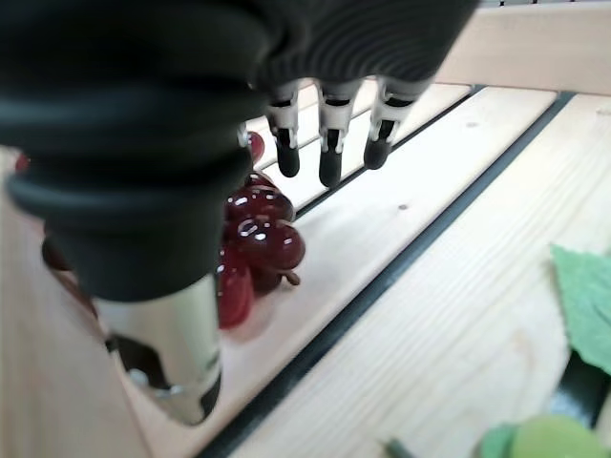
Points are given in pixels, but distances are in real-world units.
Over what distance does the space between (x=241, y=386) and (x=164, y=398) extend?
43 millimetres

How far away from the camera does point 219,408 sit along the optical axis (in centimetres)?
10.4

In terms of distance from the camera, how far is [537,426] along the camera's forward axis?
79 millimetres

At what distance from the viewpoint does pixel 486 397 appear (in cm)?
9.1

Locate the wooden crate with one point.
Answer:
(459,286)

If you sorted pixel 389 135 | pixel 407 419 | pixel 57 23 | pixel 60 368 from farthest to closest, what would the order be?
pixel 389 135 > pixel 60 368 > pixel 407 419 > pixel 57 23

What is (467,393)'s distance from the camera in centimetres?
9.3

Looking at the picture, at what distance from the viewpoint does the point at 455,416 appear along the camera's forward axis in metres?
0.089

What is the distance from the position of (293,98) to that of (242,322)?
0.105 meters

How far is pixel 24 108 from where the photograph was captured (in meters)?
0.041

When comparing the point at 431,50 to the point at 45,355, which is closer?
the point at 431,50

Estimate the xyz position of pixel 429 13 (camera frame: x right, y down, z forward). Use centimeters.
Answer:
(2.9, -4.8, 6.2)

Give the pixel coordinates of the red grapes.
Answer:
(252, 242)

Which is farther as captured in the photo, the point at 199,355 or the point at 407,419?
the point at 407,419

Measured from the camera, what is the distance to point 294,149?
0.179 metres

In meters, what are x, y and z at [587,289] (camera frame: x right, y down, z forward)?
(0.110, 0.017, 0.111)

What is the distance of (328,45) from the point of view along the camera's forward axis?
6.4 centimetres

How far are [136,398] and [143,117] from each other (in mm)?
107

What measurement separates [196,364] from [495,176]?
0.212 meters
